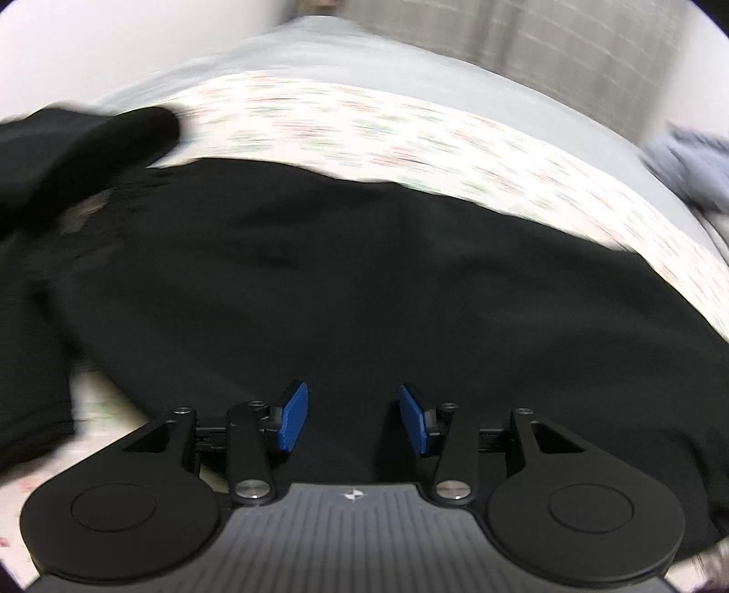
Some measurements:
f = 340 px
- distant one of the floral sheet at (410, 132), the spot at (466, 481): the floral sheet at (410, 132)
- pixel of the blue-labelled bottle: no blue-labelled bottle in this image
